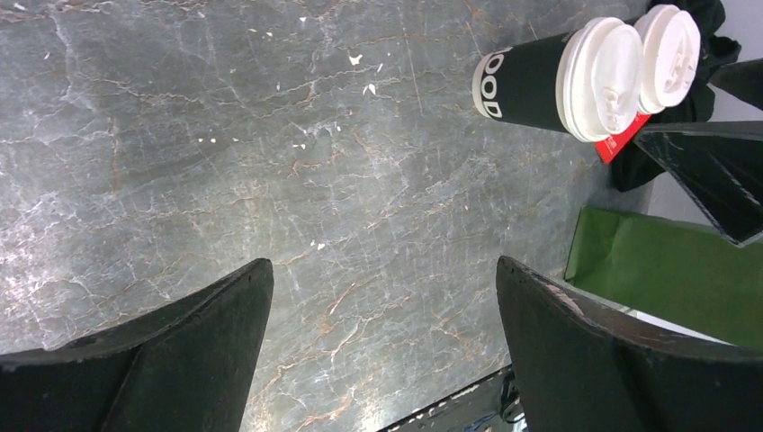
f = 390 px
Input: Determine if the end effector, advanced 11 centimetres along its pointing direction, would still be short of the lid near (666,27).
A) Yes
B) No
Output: A
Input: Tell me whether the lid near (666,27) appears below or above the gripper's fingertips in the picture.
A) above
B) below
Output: A
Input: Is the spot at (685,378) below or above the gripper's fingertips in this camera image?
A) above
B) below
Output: B
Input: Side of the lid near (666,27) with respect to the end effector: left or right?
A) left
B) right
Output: B
